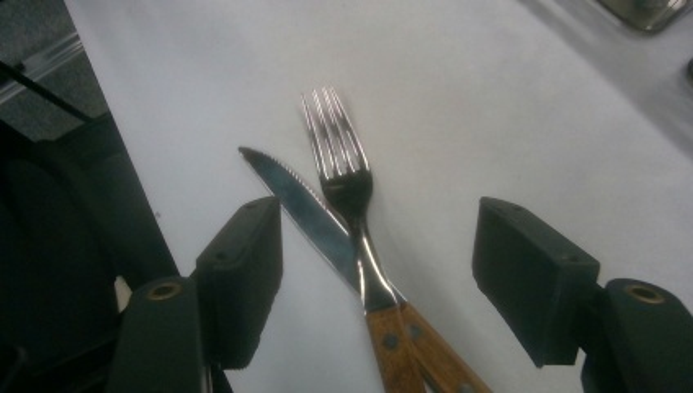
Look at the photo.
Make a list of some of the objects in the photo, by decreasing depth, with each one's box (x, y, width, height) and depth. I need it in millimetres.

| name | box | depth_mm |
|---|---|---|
| black chair | [0, 113, 178, 278] | 247 |
| knife with wooden handle | [239, 147, 251, 246] | 130 |
| fork with wooden handle | [302, 88, 188, 305] | 128 |

